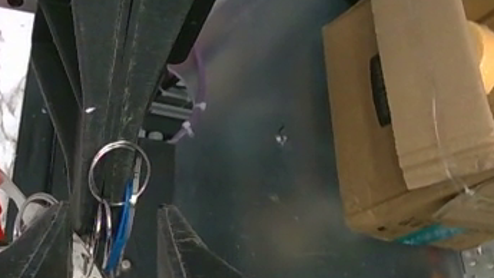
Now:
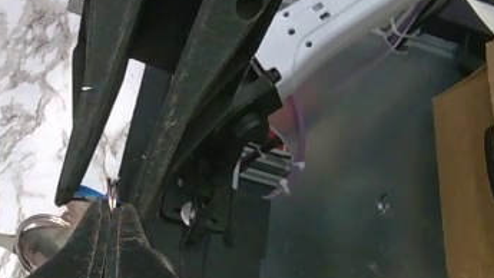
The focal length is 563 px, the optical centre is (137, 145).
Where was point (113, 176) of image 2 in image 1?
[13, 136]
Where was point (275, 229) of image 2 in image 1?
[181, 173]
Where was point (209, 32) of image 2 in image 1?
moved
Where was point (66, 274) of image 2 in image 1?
on the gripper
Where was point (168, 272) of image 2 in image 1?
on the gripper
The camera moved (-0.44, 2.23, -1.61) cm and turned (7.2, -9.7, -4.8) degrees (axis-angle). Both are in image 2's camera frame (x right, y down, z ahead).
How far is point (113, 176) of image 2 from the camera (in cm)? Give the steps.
Match in image 1: (13, 136)
Lens distortion: small
Without the rotation = (13, 136) rotated by (-7.2, 9.7, 4.8) degrees = (108, 200)
Disparity in y = 200 − 176 = 24 px
Pixels from centre = 200 − 145 = 55 px
Depth = (focal length × move down − pixels from centre × move ahead) / disparity = (563 × 2.23 − 55 × (-1.61)) / 24 = (1255.49 − (-88.55)) / 24 = 1344.04 / 24 = 56.0 cm
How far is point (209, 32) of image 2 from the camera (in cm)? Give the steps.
Match in image 1: it moved, so can't triangulate
Depth ≈ 17.1 cm
